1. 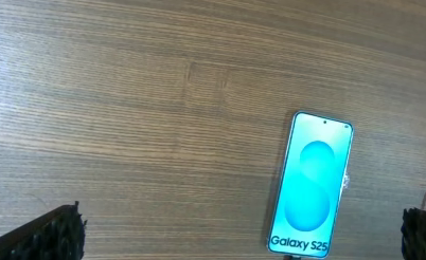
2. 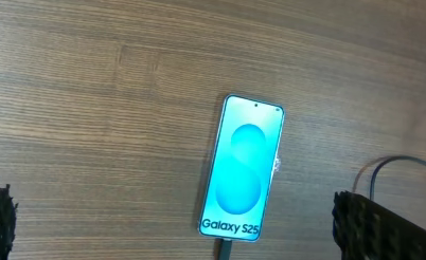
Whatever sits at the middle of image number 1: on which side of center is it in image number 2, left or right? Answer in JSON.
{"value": "left"}
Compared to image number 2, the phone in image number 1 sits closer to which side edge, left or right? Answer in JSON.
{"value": "right"}
